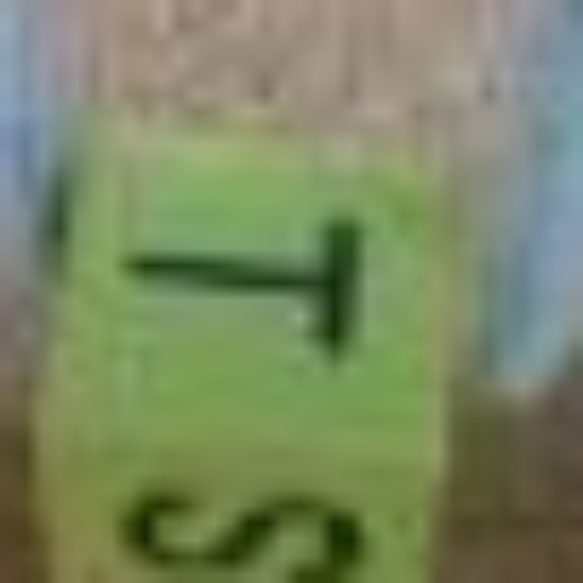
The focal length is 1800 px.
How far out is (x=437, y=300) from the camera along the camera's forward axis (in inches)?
6.52

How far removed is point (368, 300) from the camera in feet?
0.544

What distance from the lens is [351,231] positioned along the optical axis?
169 millimetres

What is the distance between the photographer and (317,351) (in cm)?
16.4

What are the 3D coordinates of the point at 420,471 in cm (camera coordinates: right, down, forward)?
(1.1, 1.6, 15.9)

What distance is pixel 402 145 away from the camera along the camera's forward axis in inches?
8.48

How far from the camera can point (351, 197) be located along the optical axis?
17.1 centimetres

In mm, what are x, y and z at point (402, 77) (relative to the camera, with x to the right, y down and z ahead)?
(14, -27, 222)

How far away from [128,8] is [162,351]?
0.075 meters

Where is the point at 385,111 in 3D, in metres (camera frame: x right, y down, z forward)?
(0.011, -0.022, 0.218)

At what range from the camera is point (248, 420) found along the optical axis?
16.2 cm

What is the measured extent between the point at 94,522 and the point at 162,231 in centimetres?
2.9

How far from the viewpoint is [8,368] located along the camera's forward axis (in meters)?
0.193

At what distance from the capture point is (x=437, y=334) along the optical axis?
0.164 meters
